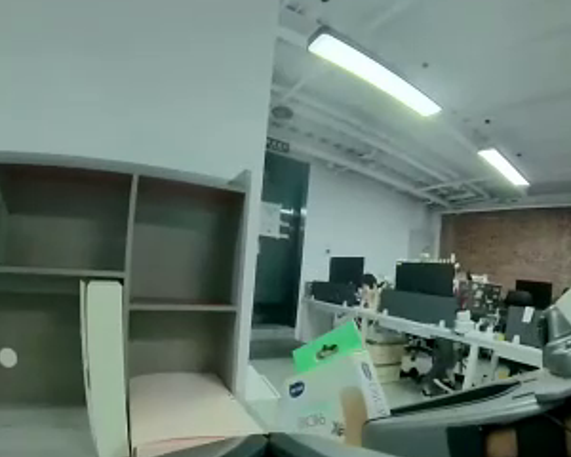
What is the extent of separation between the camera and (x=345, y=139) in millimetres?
3780

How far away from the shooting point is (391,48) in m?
2.185

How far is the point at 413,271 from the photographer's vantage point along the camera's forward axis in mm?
2587

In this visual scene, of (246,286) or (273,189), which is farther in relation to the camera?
(273,189)

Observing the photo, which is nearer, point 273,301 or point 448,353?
point 448,353

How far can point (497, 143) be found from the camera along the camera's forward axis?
3287mm

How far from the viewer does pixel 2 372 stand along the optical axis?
0.445 meters

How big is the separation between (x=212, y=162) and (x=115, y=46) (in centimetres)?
41.4

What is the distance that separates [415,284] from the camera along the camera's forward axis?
252.9 centimetres

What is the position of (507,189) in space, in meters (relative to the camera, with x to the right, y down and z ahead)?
(3.732, -0.818, 4.406)

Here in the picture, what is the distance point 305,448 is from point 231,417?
1.694ft

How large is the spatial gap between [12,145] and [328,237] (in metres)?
3.854

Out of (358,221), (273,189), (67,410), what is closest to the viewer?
(67,410)

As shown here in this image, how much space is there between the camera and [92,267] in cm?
59.0

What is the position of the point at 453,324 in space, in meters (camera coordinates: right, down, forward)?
(1.395, 0.724, 2.106)

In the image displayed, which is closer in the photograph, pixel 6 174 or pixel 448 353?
pixel 6 174

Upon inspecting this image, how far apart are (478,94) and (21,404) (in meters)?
3.641

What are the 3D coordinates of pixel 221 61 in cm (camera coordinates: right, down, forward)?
(-17.5, -49.5, 81.4)

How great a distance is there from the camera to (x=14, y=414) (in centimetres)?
39.5

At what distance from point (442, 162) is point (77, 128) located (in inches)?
175.52

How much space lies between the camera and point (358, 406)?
0.155 m

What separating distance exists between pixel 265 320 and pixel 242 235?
10.702 ft

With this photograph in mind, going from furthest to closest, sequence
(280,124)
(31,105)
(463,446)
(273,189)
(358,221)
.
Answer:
1. (358,221)
2. (273,189)
3. (280,124)
4. (31,105)
5. (463,446)
